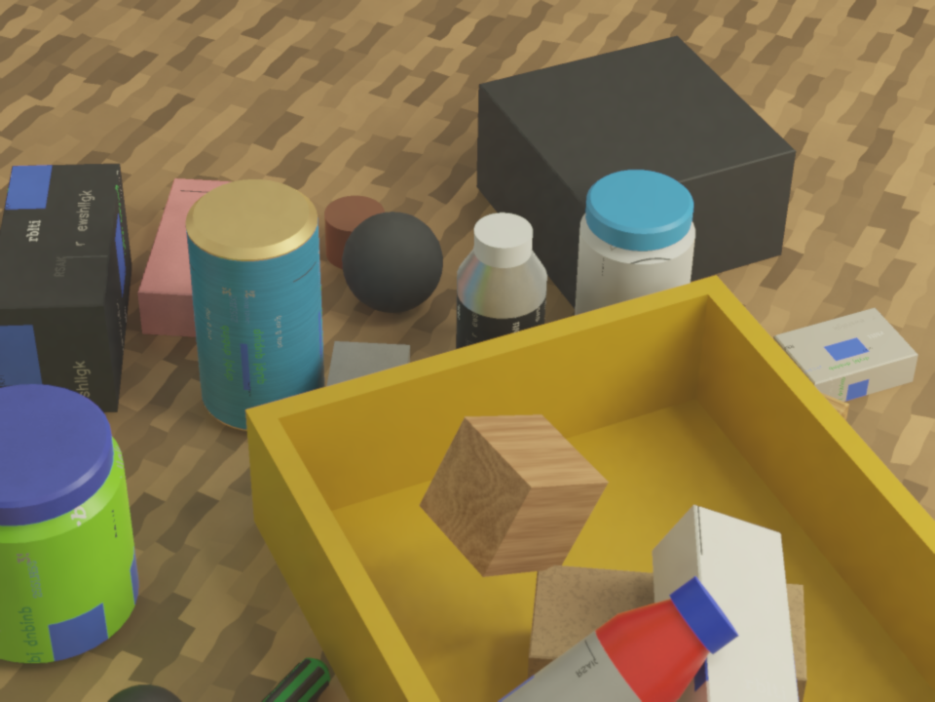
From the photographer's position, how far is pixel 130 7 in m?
1.399

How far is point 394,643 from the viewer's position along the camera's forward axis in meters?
0.860

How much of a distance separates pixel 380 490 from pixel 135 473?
0.420 feet

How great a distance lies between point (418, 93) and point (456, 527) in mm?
480

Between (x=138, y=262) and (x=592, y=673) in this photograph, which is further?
(x=138, y=262)

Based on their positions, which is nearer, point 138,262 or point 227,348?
point 227,348

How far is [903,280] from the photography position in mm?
1178

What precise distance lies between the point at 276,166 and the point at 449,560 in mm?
356

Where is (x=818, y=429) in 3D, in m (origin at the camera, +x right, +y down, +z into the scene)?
(0.169, 0.038, 0.974)

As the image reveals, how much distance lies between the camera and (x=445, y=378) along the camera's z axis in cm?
100.0

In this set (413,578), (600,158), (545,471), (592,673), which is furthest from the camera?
(600,158)

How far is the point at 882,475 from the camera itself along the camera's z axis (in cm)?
94.4

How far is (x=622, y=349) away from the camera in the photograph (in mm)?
1043

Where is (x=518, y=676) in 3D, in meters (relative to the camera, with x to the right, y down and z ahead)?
(0.024, 0.151, 0.942)

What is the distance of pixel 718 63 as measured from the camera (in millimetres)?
1354

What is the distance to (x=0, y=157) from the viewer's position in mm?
1260

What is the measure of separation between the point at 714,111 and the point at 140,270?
13.57 inches
